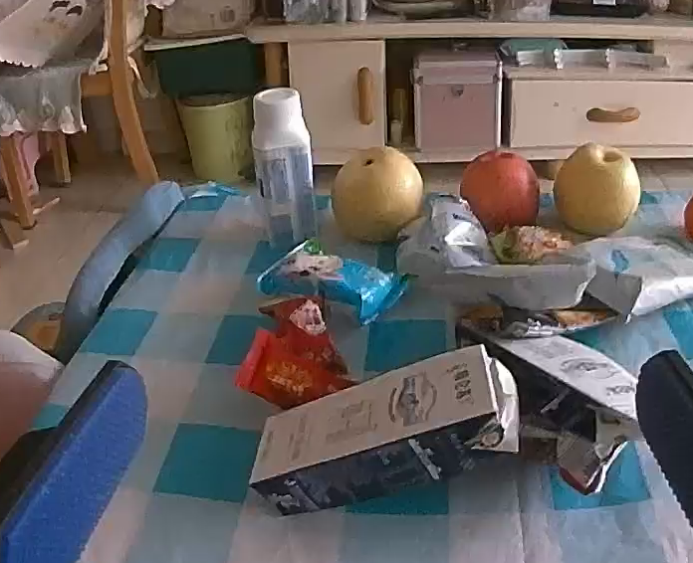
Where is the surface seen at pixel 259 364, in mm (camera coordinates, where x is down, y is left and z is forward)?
(50, 52, 358)

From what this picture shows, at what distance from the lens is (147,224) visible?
0.581 m

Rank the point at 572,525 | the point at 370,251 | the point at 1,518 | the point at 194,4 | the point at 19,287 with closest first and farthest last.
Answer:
the point at 1,518, the point at 572,525, the point at 370,251, the point at 19,287, the point at 194,4

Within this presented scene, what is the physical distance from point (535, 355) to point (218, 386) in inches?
8.08

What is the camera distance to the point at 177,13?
150.6 centimetres

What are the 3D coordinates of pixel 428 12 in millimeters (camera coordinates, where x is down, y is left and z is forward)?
(-651, -196, 1371)

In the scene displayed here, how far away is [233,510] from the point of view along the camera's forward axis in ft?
1.039

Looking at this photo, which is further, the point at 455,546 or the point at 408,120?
the point at 408,120

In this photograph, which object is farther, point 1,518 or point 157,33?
point 157,33

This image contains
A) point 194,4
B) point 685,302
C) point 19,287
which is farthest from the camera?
point 194,4

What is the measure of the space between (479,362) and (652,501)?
130 millimetres

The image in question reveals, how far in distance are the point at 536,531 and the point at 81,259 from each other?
137.2 centimetres

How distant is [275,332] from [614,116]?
1309mm

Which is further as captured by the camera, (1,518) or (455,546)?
(455,546)

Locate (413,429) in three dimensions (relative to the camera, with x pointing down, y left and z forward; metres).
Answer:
(0.069, -0.030, 0.277)

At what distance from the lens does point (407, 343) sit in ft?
1.397

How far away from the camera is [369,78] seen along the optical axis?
1.432 meters

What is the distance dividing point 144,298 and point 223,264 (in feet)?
0.255

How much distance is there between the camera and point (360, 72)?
142.7 cm

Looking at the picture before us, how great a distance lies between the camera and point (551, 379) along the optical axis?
0.295 m

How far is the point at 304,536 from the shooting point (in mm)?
301

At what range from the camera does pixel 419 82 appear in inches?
54.88

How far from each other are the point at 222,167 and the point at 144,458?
4.566ft
